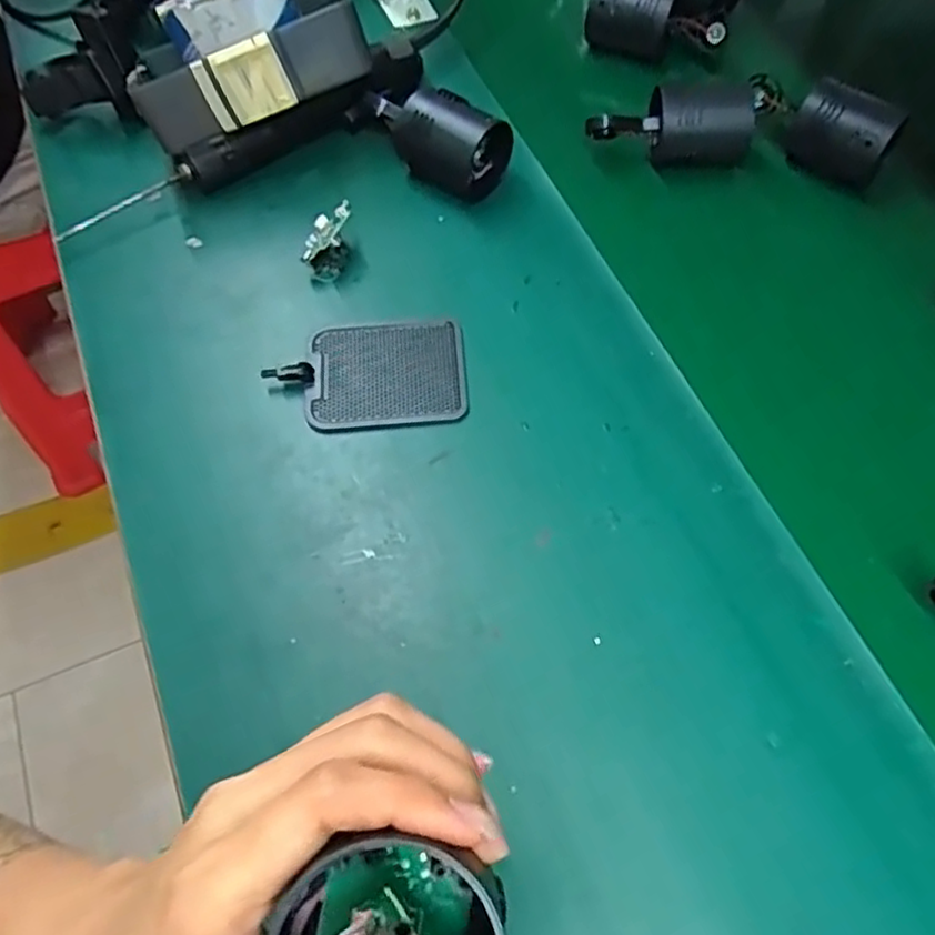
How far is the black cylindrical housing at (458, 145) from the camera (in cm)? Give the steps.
Opposite edges: (392, 119), (501, 179)
True size ≈ 8.9 cm
Apparent size = √((501 − 392)² + (179 − 119)²) = 124 px
Focal length ≈ 770 px
Distance = focal length × true size ÷ apparent size = 770 × 8.9 ÷ 124 = 55.3 cm
